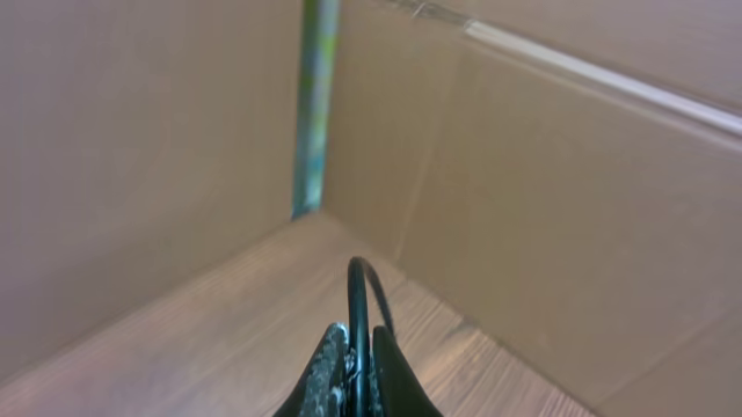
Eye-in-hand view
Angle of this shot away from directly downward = 50 degrees
